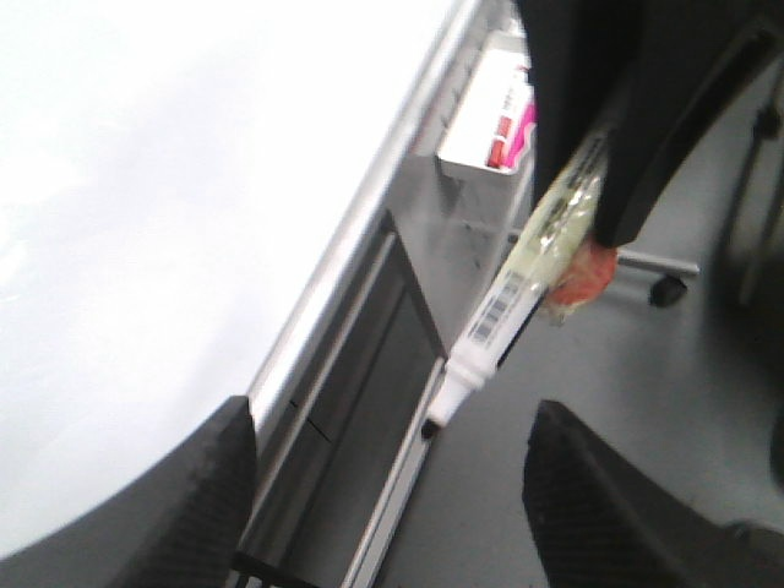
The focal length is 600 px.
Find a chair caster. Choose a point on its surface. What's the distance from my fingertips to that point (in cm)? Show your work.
Where the fingertips would meet: pixel (390, 441), depth ≈ 11.6 cm
Chair caster: pixel (664, 290), depth ≈ 121.2 cm
Forward = object depth − fingertip depth = 121.2 − 11.6 = 109.6 cm
Right of the fingertips ≈ 54.2 cm
Down from the fingertips ≈ 0.9 cm
Straight-line distance = √(forward² + right² + down²) = √(109.6² + 54.2² + 0.9²) = 122.3 cm
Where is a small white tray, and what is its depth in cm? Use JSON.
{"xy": [484, 123], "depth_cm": 65.2}
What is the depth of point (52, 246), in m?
0.304
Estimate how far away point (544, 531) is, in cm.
10.3
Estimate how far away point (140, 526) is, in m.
0.070
